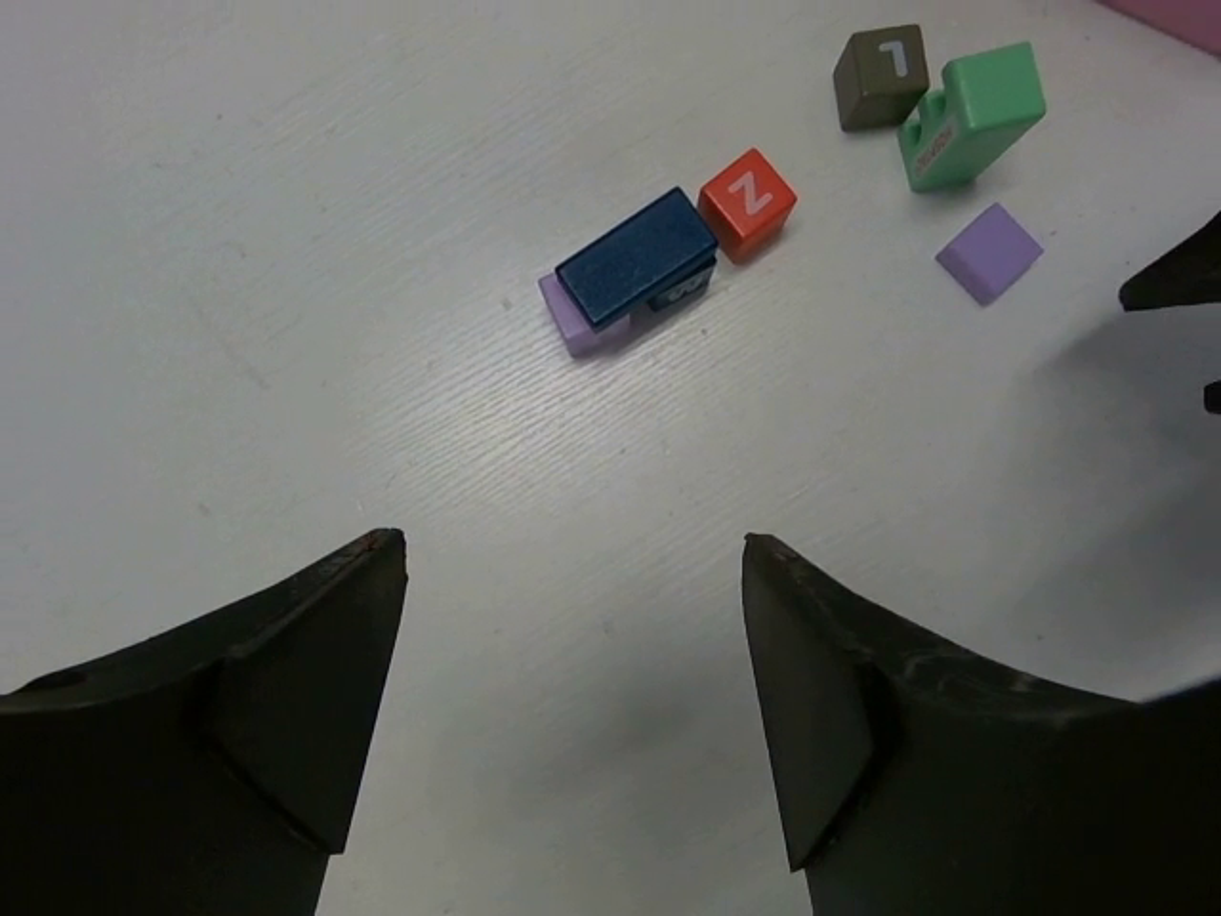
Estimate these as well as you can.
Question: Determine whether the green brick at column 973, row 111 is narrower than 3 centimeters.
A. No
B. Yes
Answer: A. No

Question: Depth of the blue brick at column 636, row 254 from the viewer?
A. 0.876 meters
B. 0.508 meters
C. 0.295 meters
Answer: C. 0.295 meters

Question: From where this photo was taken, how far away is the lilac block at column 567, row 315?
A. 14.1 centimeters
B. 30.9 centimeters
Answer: B. 30.9 centimeters

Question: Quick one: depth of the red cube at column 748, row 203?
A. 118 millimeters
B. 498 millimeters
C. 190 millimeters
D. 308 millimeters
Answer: D. 308 millimeters

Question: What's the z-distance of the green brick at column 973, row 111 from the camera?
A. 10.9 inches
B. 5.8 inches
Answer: A. 10.9 inches

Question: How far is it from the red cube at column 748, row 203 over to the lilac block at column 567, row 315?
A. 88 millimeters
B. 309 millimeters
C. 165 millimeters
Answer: A. 88 millimeters

